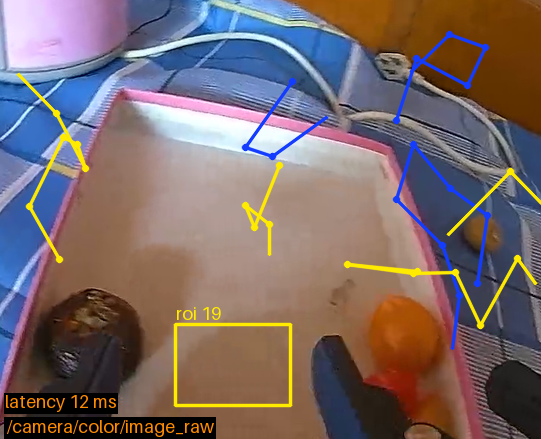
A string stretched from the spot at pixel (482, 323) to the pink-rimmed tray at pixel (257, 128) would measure 19 cm.
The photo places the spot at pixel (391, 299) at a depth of 22 cm.
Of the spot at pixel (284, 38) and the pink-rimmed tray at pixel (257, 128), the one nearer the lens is the pink-rimmed tray at pixel (257, 128).
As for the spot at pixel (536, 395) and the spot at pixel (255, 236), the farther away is the spot at pixel (255, 236).
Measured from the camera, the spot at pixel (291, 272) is 24 cm away.
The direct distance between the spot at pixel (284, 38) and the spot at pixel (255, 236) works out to 28 cm.
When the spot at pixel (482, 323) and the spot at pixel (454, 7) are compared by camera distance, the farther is the spot at pixel (454, 7).
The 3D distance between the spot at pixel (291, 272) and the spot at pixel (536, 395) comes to 15 cm.
